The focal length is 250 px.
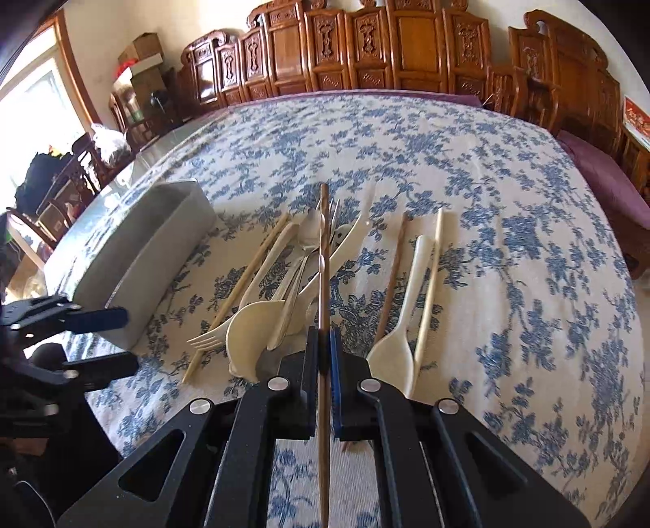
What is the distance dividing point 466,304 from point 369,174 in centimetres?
19.5

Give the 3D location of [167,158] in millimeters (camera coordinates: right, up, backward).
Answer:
(-436, 322, -544)

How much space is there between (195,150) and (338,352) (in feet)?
2.000

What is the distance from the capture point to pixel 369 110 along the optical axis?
0.443 metres

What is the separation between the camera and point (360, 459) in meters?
0.121

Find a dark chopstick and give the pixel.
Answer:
(324, 252)

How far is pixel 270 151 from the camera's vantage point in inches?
14.78

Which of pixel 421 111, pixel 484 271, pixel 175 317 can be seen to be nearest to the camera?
pixel 484 271

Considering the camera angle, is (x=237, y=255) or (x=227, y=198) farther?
(x=227, y=198)

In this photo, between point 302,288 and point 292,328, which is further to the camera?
point 302,288

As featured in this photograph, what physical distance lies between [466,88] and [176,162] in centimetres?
120.3

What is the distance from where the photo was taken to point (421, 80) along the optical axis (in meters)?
0.845

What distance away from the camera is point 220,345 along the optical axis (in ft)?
0.603

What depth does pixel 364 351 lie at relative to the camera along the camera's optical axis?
16.4cm

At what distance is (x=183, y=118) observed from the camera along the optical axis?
4.885ft

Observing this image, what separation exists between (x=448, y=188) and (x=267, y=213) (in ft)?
0.691

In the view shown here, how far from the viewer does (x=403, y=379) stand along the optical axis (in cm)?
14.0

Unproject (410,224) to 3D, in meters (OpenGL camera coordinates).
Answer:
(0.083, 0.047, -0.225)
